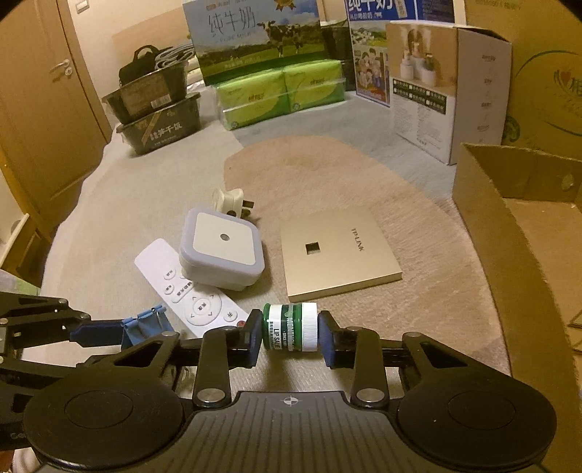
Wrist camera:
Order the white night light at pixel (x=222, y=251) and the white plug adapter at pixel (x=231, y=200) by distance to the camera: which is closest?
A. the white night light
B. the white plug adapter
A. the white night light

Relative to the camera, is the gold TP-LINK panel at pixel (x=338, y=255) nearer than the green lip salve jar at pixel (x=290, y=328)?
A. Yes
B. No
B. No

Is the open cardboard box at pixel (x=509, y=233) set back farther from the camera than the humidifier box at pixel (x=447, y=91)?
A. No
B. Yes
A. No

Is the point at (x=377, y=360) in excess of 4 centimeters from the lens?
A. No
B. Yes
B. Yes

